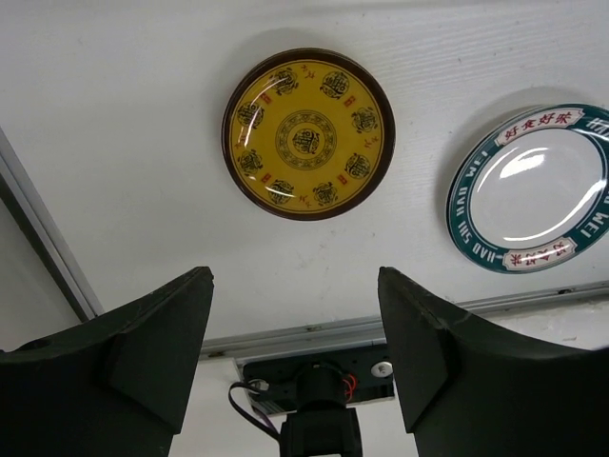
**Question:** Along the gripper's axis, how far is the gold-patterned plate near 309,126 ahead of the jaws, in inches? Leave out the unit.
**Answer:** 7.9

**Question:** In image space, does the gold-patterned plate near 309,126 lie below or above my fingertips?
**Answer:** above

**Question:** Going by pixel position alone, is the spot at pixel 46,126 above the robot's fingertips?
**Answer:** yes

